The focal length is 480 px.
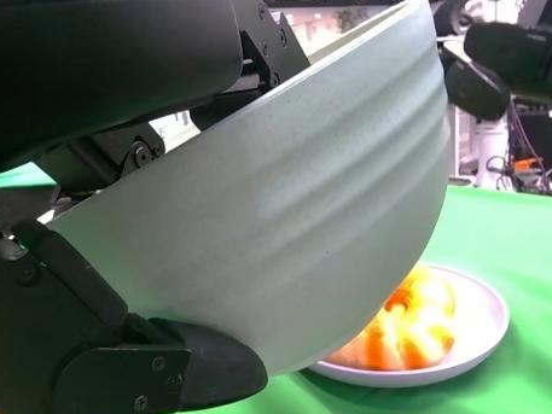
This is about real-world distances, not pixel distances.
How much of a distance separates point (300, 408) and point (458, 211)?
0.457 meters

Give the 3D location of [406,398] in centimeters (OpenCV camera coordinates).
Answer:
(9.0, 13.3, 32.9)

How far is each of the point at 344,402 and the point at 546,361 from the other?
152mm

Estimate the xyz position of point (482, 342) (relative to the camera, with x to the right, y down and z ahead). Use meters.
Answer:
(0.153, 0.101, 0.356)

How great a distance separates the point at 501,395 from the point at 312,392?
128 mm

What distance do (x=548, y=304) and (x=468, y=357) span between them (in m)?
0.146

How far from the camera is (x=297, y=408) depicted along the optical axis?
1.075 feet

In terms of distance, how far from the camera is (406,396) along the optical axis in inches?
13.08

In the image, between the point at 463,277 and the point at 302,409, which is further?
the point at 463,277

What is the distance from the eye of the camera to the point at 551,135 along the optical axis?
2872 mm

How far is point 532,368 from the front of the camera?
34.4cm

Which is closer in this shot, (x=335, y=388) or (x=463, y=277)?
(x=335, y=388)

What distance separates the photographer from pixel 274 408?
0.331 metres

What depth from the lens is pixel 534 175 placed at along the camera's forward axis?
283.5 cm

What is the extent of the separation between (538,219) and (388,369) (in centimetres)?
41.6

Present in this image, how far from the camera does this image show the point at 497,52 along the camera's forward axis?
23.5 cm

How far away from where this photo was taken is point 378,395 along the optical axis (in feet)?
1.104

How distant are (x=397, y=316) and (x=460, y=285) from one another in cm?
12.4

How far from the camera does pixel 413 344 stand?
33.0 centimetres

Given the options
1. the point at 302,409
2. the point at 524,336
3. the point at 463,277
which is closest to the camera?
the point at 302,409

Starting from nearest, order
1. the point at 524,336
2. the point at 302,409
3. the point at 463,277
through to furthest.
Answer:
the point at 302,409, the point at 524,336, the point at 463,277

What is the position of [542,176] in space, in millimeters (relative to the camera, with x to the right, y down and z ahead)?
(1562, -176, 2830)
